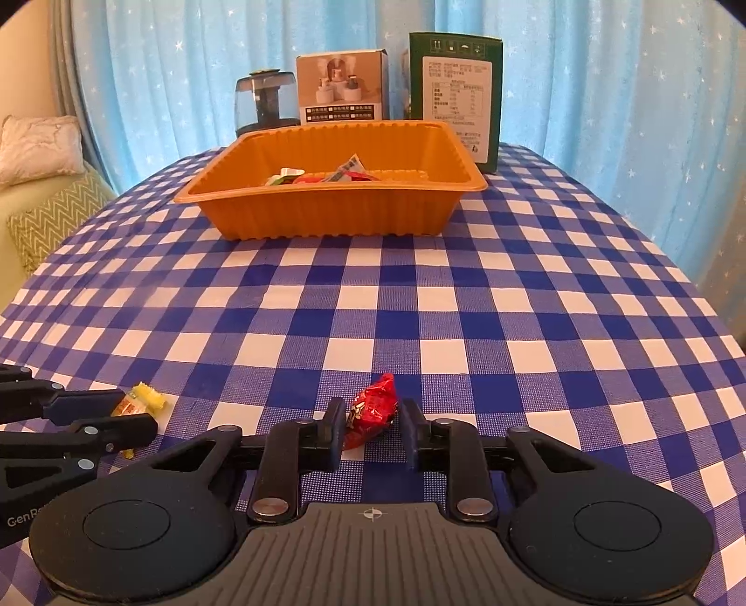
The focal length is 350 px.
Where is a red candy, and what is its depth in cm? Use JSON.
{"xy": [373, 410], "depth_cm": 13.8}
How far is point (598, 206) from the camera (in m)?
0.37
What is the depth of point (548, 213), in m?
0.35
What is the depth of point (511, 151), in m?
0.59
